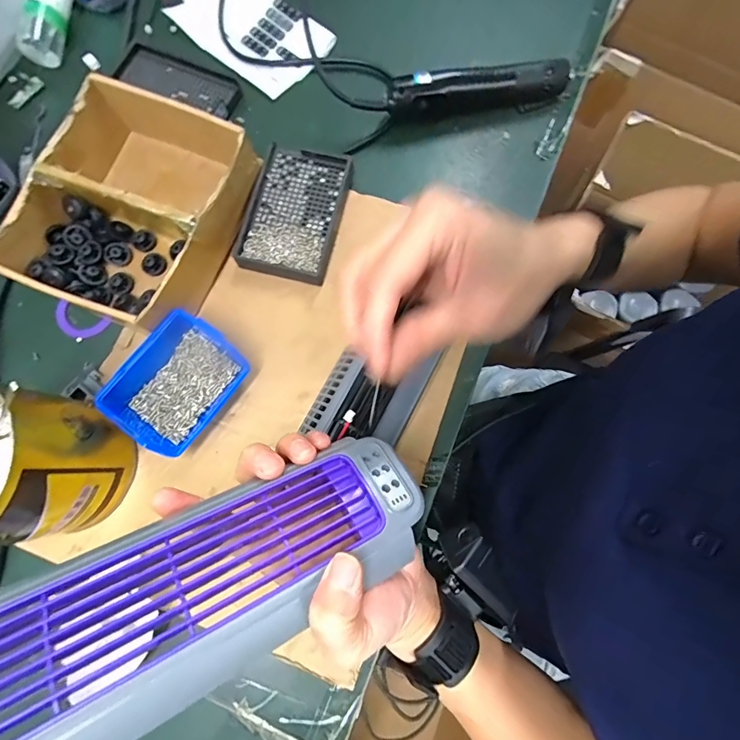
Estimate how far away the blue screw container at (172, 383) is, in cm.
37.2
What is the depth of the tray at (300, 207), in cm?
42.2
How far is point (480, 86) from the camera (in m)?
0.43
